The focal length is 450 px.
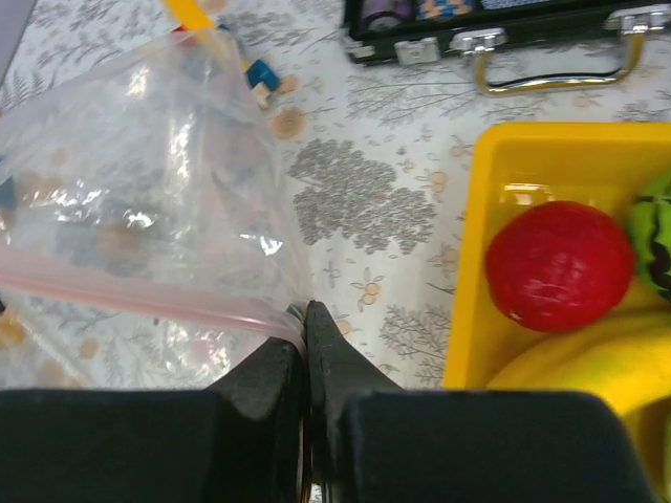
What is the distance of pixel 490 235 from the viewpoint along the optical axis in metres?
0.31

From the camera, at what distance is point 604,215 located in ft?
0.82

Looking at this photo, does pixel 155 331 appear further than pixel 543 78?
Yes

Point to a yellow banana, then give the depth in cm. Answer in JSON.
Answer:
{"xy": [639, 362], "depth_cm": 22.1}

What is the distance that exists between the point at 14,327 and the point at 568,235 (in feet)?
1.63

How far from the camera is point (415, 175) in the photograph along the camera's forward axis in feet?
1.14

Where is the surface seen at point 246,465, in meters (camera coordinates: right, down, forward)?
(-0.009, 0.021, 0.044)

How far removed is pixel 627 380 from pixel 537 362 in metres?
0.05

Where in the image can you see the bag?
(103, 189)

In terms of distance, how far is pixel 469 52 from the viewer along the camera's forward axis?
12.80 inches

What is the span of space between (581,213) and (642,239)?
0.102ft

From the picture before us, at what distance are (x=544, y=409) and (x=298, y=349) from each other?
73mm

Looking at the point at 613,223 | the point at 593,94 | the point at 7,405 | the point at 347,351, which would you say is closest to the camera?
the point at 7,405

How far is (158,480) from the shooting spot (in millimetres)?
29

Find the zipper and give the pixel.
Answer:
(103, 284)

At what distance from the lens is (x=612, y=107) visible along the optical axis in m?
0.32

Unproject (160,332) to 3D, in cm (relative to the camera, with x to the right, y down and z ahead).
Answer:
(-15.3, 7.1, 38.7)

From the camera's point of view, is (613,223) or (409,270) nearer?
(613,223)

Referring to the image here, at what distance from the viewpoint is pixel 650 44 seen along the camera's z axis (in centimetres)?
31.8

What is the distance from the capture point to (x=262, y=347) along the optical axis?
0.10 meters
